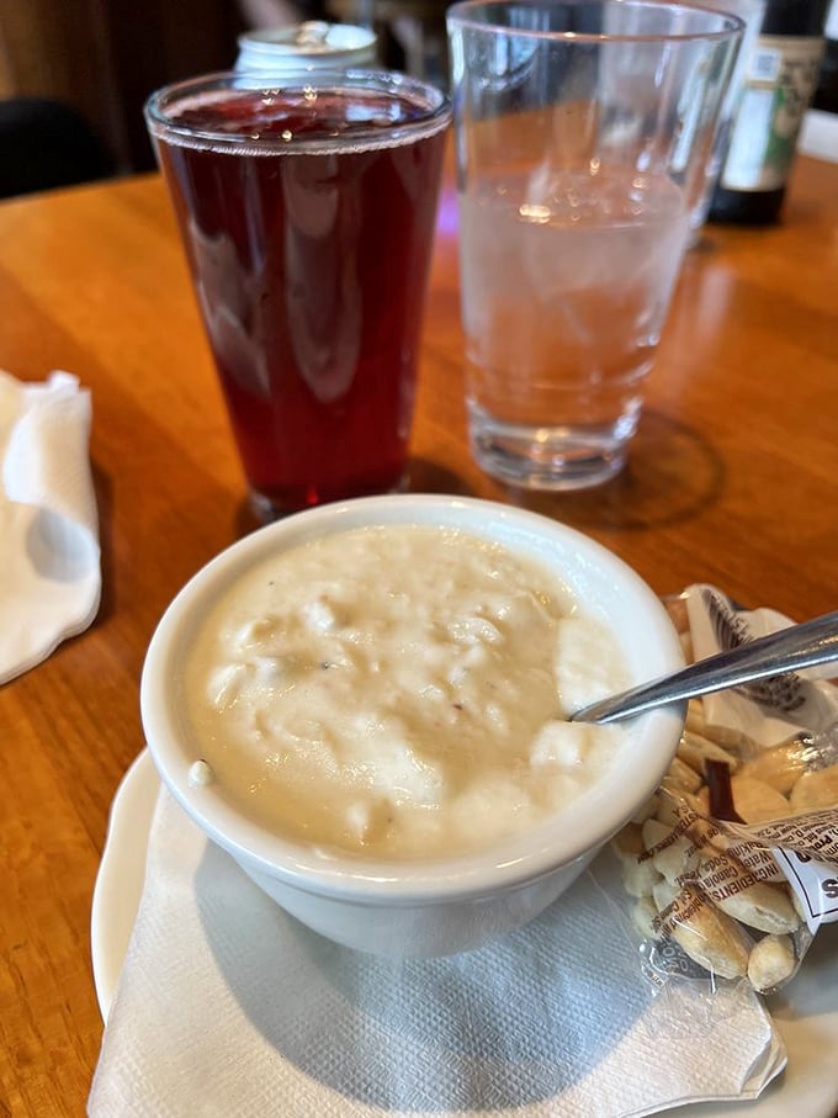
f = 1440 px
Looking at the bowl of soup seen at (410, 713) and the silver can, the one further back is the silver can.
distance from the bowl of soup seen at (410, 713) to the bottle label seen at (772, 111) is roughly 0.394m
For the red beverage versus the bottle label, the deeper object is the bottle label.
